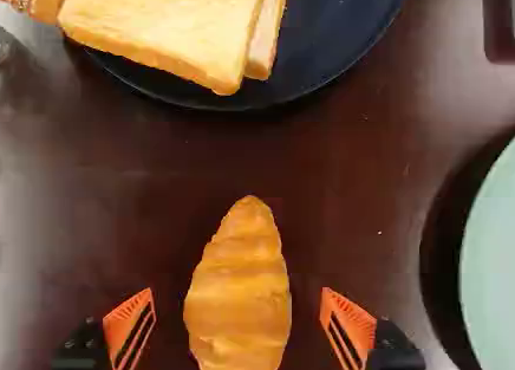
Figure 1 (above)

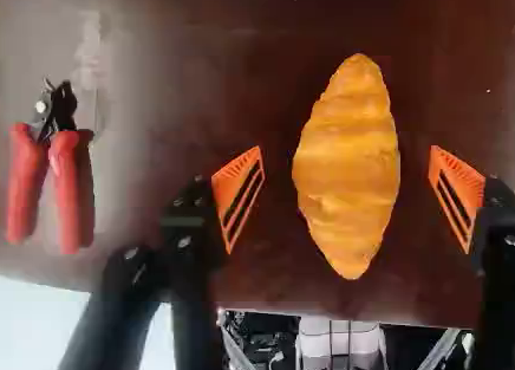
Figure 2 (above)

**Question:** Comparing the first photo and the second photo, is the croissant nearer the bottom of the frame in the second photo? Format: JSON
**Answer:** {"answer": "no"}

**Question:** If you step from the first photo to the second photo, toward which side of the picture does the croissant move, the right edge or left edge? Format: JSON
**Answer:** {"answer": "right edge"}

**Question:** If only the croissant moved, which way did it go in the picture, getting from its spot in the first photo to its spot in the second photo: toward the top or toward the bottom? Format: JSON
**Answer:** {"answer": "toward the top"}

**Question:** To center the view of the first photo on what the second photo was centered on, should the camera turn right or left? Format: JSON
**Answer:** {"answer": "left"}

